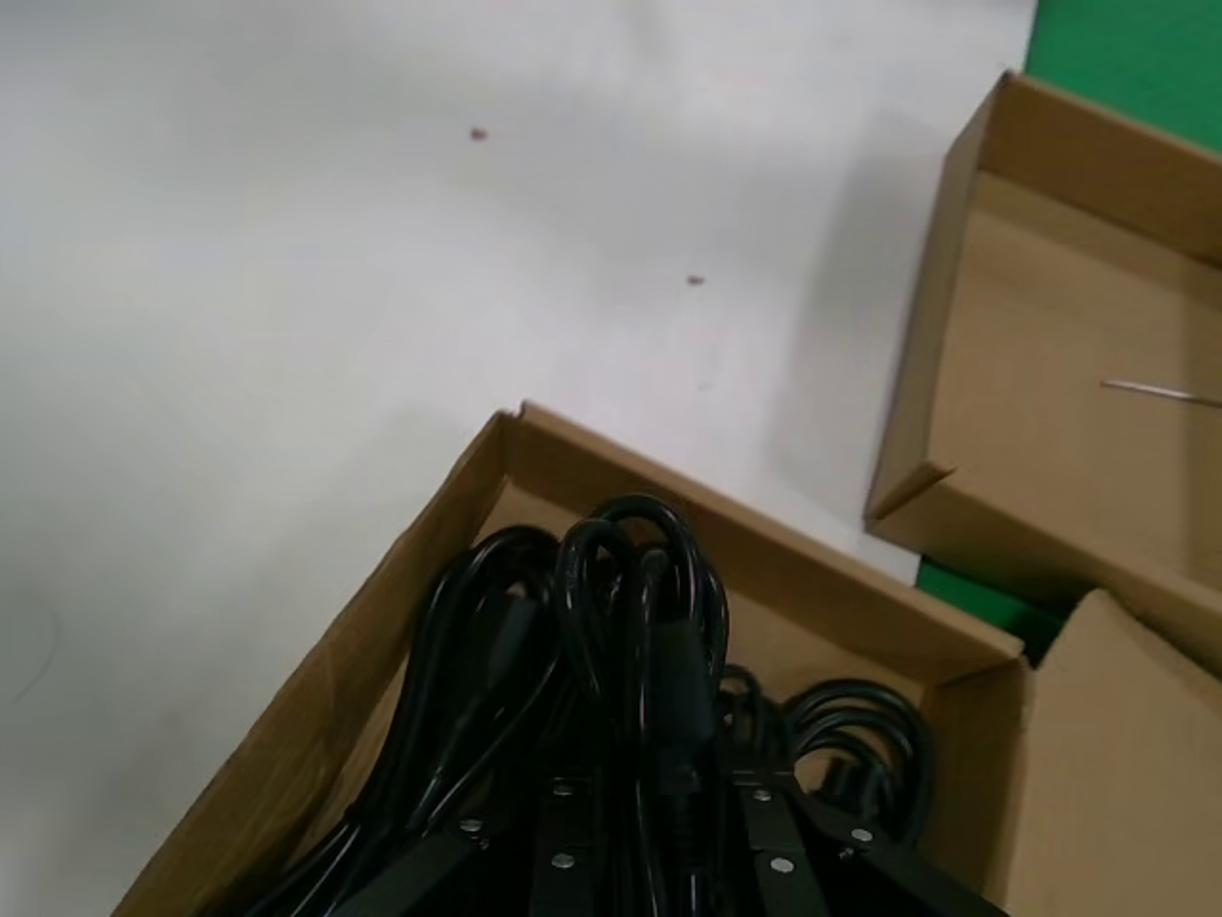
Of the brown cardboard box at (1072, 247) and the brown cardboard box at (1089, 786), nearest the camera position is the brown cardboard box at (1089, 786).
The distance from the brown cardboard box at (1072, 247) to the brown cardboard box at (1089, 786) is 11 inches.
